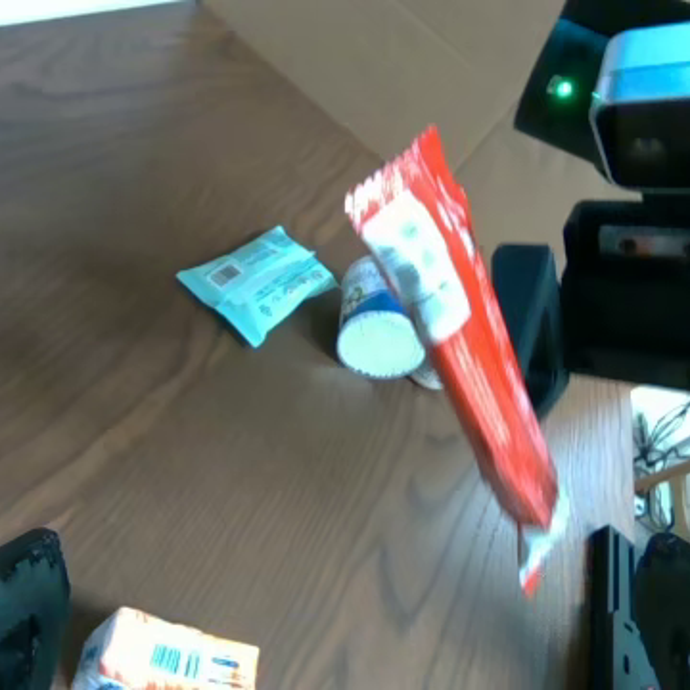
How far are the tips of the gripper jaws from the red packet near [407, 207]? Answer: 3.0 in.
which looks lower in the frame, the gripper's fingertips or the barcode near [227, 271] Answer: The gripper's fingertips.
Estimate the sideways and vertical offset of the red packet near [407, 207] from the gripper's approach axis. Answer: 0.5 in right, then 1.5 in up.
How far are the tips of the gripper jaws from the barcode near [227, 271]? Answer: 17.3 in.
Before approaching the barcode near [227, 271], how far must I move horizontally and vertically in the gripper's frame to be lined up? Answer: 4.1 in left, then 3.9 in down.
